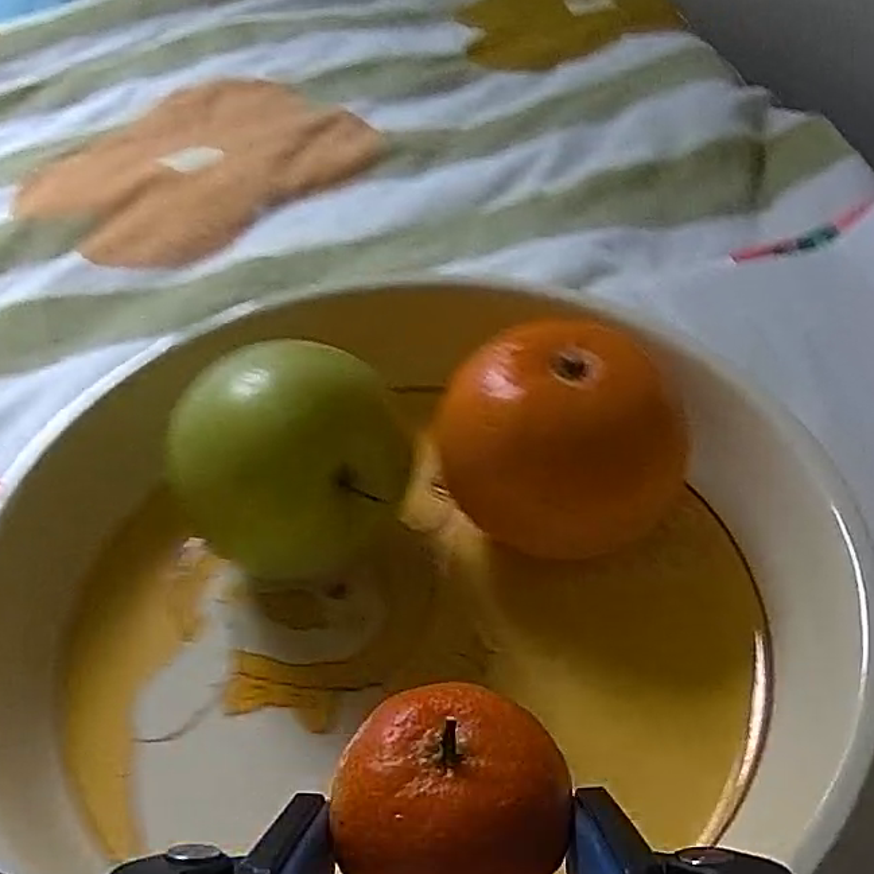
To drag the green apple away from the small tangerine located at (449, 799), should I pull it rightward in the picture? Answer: No.
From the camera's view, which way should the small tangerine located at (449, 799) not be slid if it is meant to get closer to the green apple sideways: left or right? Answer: Right.
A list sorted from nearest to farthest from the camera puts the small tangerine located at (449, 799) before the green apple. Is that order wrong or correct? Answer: Correct.
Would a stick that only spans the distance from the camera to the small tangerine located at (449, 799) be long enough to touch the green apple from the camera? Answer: No.
